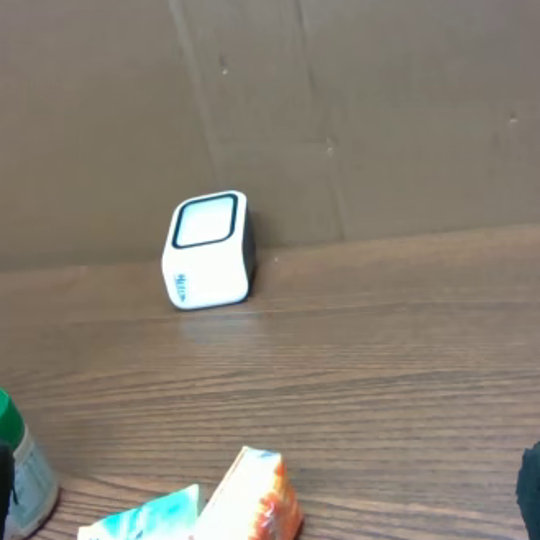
Q: Sideways distance, fingertips to the teal packet?
A: About 6.9cm to the left.
Q: What vertical correction in the tool frame aligns the tool tip with the teal packet?
A: Target offset 17.5cm down.
Q: Would the gripper still be short of the teal packet after advancing 20cm in the direction it points?
A: no
